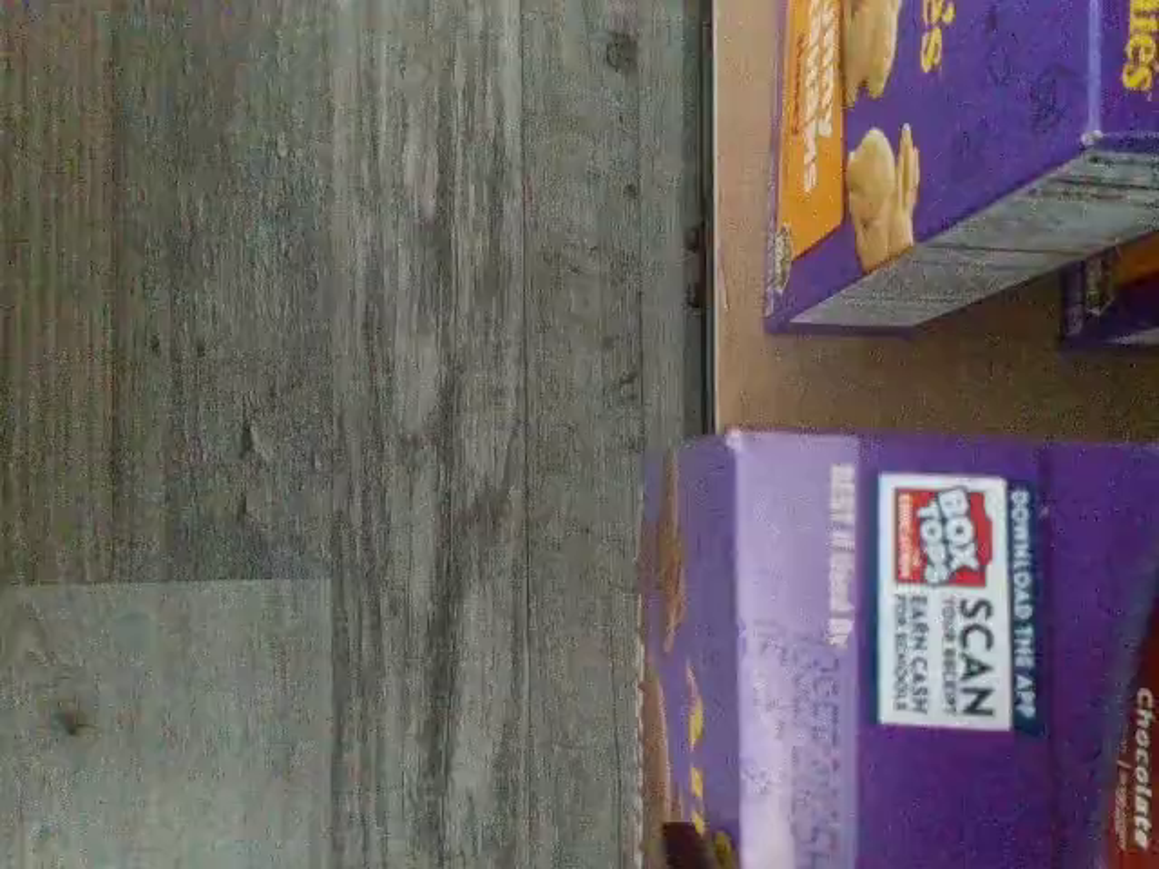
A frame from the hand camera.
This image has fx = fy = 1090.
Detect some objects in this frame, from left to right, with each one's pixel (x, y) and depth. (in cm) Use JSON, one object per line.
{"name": "purple snack box", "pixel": [931, 158], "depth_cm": 23.6}
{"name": "brown cardboard box", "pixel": [996, 364], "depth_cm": 38.2}

